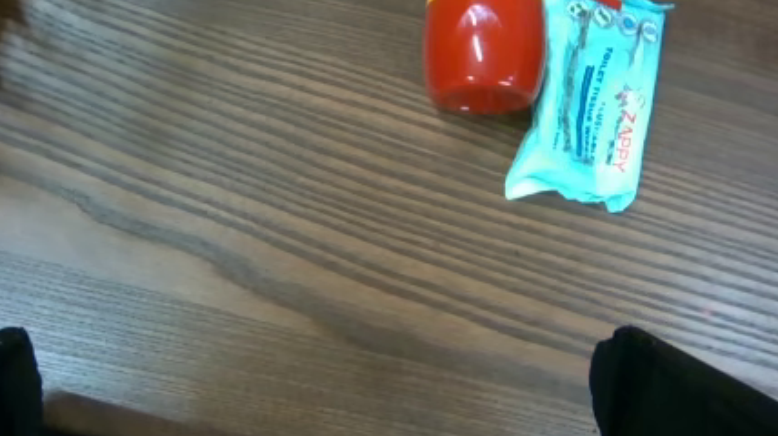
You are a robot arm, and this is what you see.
Sweeping left in the camera image, does the gripper travel away from or toward the teal pouch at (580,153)?
Answer: away from
With a dark bar growing down from the image's top, would the red sauce bottle at (488,17) stay uncovered longer than the teal pouch?
Answer: no
